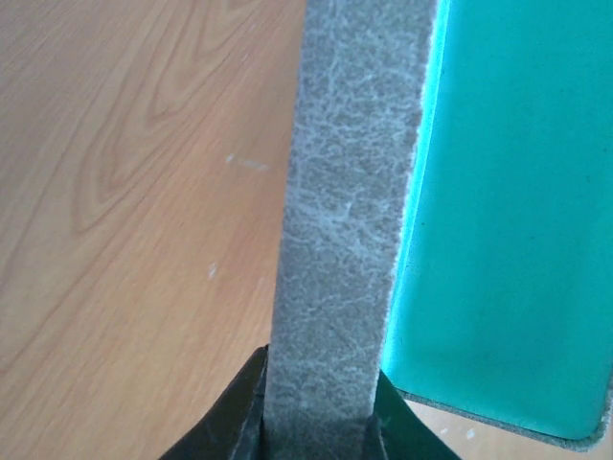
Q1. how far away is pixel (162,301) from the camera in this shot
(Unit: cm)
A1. 24.4 centimeters

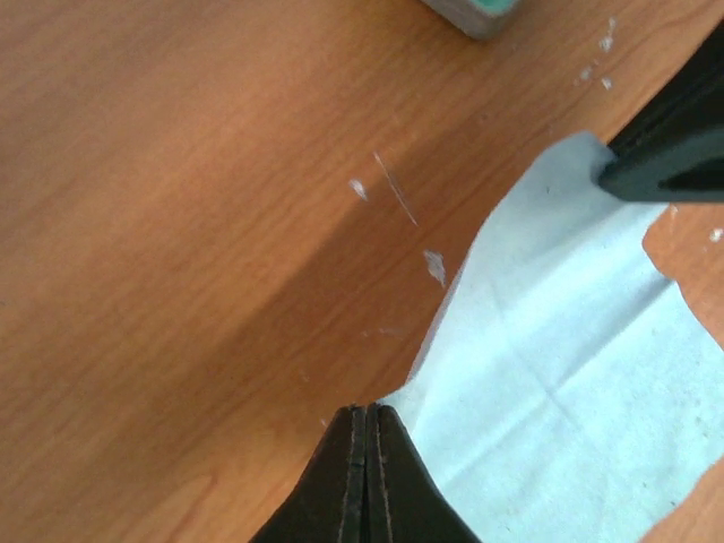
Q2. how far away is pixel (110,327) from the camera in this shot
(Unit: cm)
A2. 14.3 centimeters

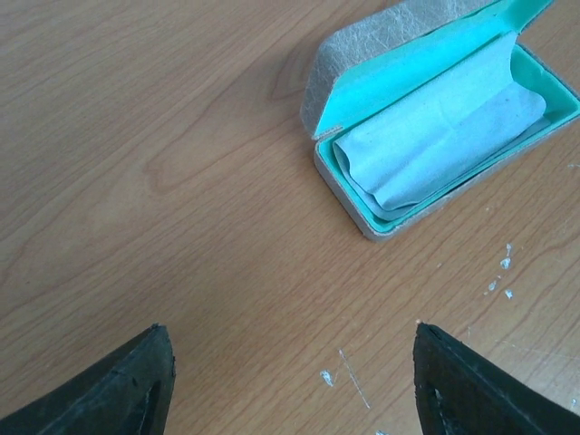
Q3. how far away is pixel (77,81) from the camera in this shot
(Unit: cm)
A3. 22.5 centimeters

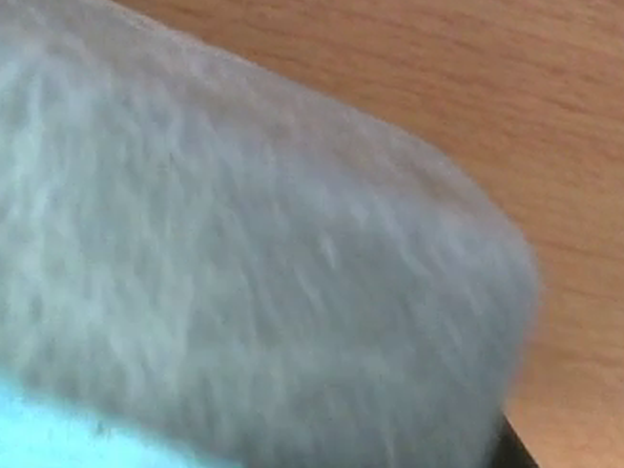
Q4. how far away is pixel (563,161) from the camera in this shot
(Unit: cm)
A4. 12.1 centimeters

